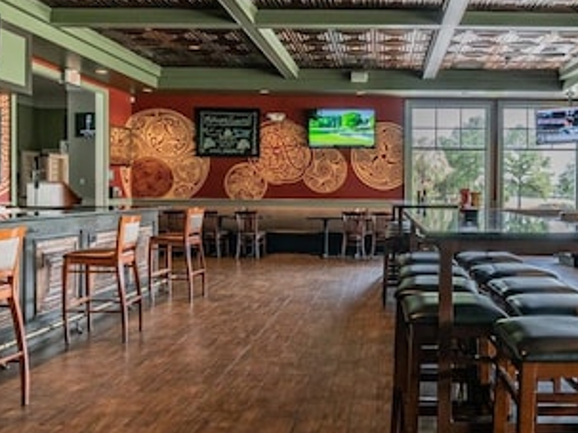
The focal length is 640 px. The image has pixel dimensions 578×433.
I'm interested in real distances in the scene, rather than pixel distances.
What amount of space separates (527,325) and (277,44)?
25.5 ft

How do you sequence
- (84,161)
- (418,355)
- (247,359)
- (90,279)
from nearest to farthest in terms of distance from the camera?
(418,355)
(247,359)
(90,279)
(84,161)

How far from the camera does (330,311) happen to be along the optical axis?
629 cm

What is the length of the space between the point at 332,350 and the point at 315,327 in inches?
32.0

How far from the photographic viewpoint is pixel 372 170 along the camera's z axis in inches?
491

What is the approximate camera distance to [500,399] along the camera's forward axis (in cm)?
216

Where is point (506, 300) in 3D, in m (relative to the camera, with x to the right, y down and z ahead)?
(1.02, 0.39, 2.87)

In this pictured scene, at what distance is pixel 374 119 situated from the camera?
12293mm

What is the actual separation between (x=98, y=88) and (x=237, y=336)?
7.14 meters

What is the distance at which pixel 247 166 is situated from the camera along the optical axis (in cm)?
1264

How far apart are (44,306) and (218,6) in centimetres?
427

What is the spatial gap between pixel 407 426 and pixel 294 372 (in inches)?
73.9

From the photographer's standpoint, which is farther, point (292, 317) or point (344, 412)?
point (292, 317)

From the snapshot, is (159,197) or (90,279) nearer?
(90,279)

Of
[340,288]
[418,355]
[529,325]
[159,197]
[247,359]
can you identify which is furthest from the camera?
[159,197]

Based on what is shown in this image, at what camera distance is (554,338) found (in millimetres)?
1830

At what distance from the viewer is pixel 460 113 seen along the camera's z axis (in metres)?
12.4

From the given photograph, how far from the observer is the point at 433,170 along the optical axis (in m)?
12.5

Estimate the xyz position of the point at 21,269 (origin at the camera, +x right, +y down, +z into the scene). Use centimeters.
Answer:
(-191, 38, 501)

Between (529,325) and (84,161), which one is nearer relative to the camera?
(529,325)

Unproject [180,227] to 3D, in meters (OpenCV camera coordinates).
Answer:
(-1.86, 0.19, 11.69)

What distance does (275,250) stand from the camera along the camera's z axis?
12.4 meters

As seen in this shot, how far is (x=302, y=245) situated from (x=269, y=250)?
2.06 feet
